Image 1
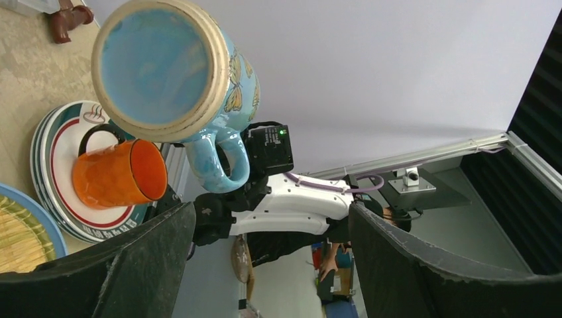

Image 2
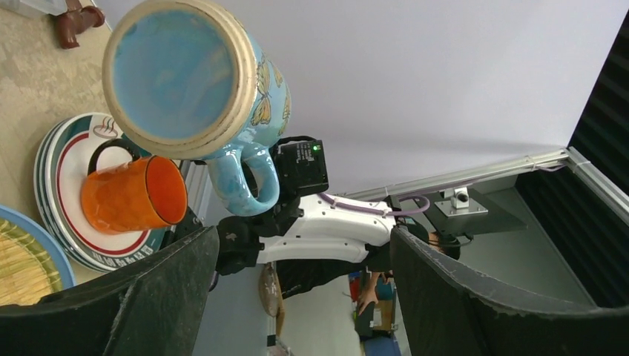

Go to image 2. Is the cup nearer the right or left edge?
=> left
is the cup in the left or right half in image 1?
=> left
